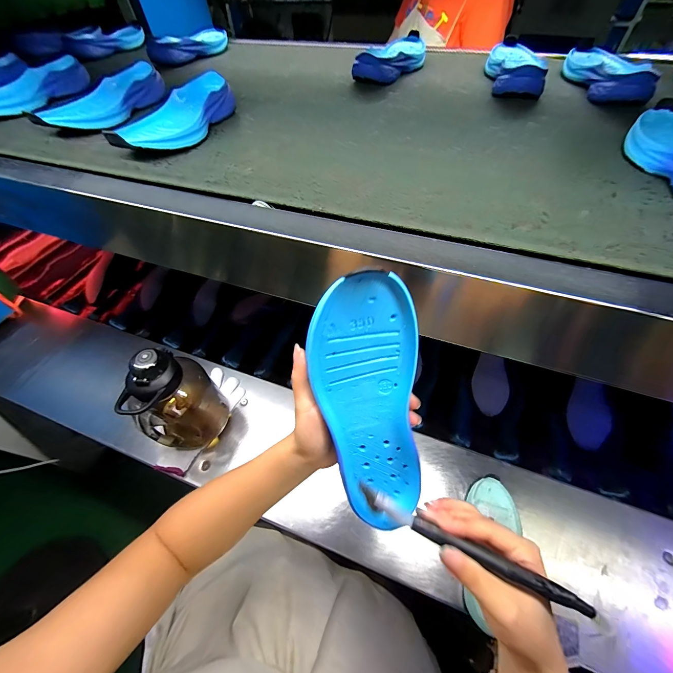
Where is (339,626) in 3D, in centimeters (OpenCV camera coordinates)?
(0.4, 36.7, 37.0)

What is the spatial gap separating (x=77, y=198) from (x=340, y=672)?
714 millimetres

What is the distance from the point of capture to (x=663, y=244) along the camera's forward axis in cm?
27.0

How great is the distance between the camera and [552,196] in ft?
1.051

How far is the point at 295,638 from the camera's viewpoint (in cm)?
32.7

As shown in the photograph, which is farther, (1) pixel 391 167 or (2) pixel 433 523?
(1) pixel 391 167

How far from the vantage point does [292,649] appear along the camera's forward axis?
320 millimetres

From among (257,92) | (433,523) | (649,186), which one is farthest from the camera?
(257,92)

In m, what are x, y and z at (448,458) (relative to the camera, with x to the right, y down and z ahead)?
(0.209, 0.229, 0.547)

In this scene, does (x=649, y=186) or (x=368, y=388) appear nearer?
(x=368, y=388)

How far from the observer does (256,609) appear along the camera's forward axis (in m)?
0.357

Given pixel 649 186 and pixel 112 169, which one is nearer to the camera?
pixel 649 186

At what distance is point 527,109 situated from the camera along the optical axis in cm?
47.7

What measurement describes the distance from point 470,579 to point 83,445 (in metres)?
1.256

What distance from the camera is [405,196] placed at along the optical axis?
1.088 feet

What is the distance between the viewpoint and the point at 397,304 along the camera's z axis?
0.762ft

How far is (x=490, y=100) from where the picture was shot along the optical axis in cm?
49.8

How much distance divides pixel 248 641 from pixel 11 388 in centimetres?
68.4

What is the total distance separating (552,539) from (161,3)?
1637 millimetres

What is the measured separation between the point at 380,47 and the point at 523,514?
3.066 ft

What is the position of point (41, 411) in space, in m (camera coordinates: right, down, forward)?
(-0.605, 0.153, 0.602)

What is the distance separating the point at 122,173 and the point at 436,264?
0.421 meters

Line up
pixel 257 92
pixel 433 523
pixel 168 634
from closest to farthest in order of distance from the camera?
pixel 433 523 → pixel 168 634 → pixel 257 92
